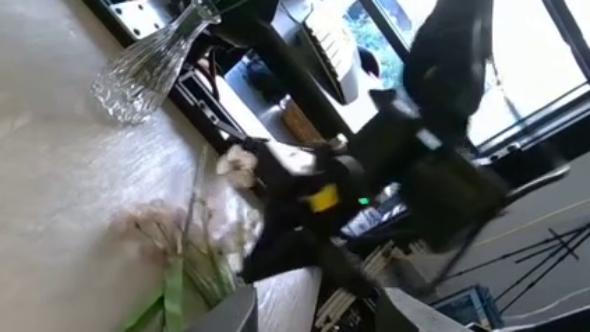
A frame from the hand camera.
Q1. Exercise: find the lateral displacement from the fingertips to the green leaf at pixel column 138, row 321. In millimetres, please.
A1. left by 112 millimeters

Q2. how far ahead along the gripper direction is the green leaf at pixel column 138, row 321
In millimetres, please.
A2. ~223 millimeters

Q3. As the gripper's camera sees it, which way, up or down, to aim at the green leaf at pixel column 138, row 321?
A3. down

